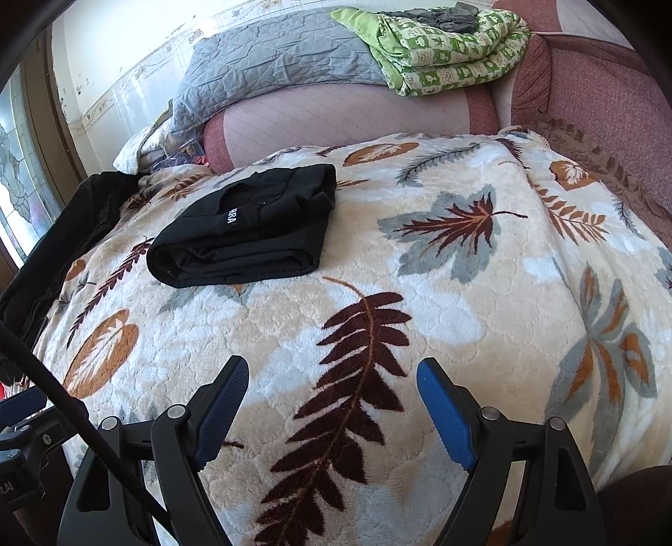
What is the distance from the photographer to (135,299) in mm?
239

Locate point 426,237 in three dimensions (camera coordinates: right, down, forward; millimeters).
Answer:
(83, -45, 216)

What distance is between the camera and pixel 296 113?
506mm

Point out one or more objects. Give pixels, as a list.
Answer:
- green patterned blanket [445,42]
- grey quilt [273,63]

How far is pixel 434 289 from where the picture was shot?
17.2 centimetres

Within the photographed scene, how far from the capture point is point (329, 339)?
0.159 meters

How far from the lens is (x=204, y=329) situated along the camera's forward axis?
0.186 metres

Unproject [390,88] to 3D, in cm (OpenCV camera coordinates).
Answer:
(12.5, -42.8, 42.0)

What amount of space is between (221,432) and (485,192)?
315 mm

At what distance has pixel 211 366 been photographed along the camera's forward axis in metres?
0.157

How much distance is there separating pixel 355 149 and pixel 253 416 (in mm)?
490

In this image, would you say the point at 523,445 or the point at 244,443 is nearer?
the point at 523,445

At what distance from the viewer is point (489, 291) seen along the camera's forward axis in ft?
0.512

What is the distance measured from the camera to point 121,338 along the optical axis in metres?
0.194

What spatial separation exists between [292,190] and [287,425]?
21.6 centimetres

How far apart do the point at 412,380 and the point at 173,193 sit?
0.642 m

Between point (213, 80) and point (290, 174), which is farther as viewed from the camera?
point (213, 80)

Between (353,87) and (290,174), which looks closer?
(290,174)
